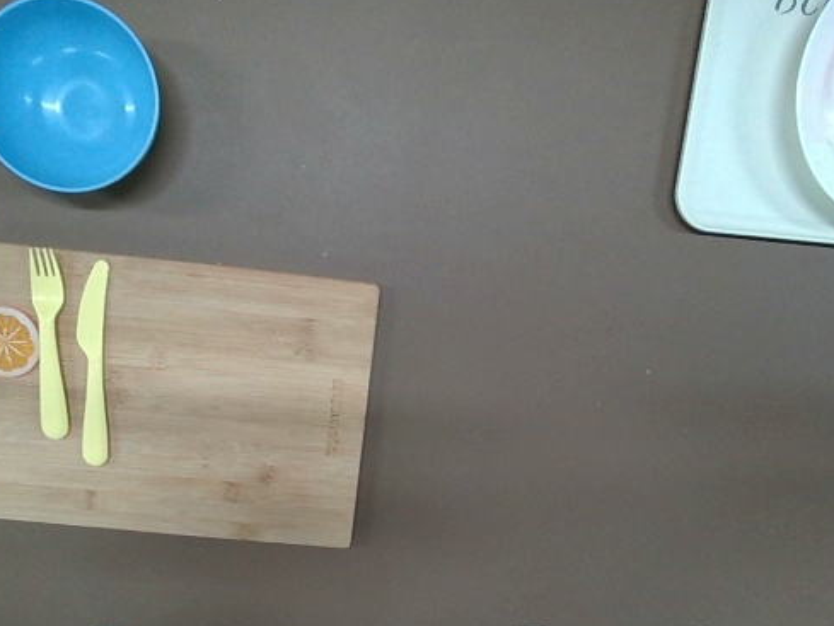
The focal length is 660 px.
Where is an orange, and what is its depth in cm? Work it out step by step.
Pixel: (2, 335)
Opposite edges: (4, 307), (4, 376)
Size in the image = 376 − 307 = 69 px
Physical size ≈ 5.7 cm
Depth = focal length × physical size ÷ size in the image = 660 × 5.7 ÷ 69 = 54.5 cm
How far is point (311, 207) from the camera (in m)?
0.549
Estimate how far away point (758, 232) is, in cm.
57.3
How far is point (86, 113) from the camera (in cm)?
51.3
